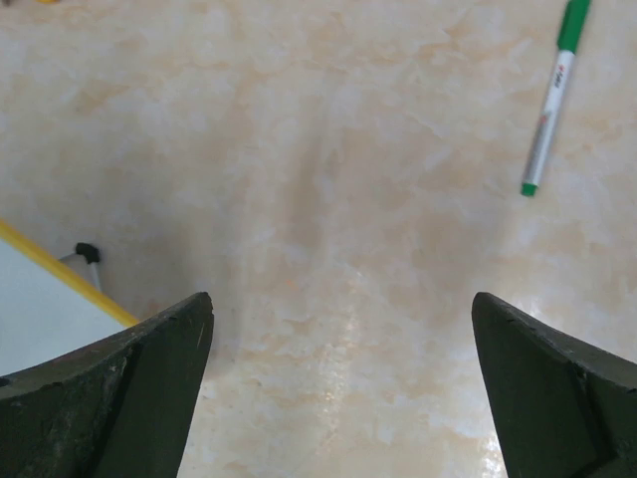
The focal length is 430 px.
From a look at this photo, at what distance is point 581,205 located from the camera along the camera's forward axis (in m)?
0.275

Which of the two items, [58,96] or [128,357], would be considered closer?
[128,357]

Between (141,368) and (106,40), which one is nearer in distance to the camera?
(141,368)

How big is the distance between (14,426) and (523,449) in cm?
10.1

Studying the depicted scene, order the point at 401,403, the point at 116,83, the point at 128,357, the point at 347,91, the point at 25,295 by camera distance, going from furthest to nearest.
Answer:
the point at 116,83
the point at 347,91
the point at 401,403
the point at 25,295
the point at 128,357

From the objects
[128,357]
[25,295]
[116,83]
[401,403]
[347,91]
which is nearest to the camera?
[128,357]

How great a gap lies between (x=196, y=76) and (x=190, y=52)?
0.076ft

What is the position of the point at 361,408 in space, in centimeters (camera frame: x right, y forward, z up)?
(3.3, 31.8, -12.7)

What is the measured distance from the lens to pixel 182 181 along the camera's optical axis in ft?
1.248

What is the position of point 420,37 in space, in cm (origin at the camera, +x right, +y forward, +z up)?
(7.7, 31.8, 15.2)

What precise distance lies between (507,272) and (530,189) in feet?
0.192

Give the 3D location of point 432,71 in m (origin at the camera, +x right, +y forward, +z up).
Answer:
(0.085, 0.314, 0.125)

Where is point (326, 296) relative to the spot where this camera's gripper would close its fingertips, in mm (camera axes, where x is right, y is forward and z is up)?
(-2, 183, -23)

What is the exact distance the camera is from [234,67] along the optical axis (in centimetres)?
37.0

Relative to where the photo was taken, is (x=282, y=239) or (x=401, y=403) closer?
(x=401, y=403)

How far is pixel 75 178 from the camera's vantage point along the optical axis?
41.9cm

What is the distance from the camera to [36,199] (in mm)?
433

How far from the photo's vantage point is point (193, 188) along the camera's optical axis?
0.376m

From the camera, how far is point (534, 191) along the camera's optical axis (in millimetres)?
279

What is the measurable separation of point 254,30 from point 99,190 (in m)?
0.201

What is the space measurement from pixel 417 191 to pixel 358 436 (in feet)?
0.615

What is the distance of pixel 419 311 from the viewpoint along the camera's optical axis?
30.8 centimetres

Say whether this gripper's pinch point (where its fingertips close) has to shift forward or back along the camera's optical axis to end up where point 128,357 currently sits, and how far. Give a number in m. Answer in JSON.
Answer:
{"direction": "back", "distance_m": 0.056}

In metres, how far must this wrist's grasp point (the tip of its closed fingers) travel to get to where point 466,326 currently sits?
0.181

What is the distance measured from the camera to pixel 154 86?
39.5cm

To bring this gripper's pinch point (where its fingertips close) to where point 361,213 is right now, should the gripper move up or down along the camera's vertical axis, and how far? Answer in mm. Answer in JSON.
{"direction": "up", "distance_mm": 41}

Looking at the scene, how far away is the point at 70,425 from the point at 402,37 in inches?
12.88
